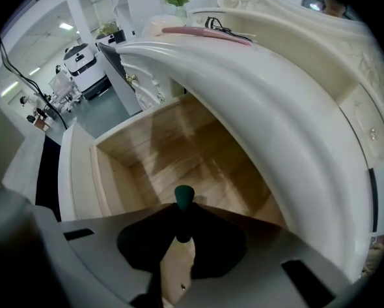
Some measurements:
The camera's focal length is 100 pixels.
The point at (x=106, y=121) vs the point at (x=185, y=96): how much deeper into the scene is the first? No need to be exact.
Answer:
104 cm
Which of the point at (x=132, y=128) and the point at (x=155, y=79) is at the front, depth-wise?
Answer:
the point at (x=132, y=128)
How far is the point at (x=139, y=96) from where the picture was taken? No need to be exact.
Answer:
26 cm
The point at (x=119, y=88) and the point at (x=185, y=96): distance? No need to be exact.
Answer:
107 cm
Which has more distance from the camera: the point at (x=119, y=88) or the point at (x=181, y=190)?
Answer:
the point at (x=119, y=88)
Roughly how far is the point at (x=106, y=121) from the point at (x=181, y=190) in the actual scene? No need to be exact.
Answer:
171 cm
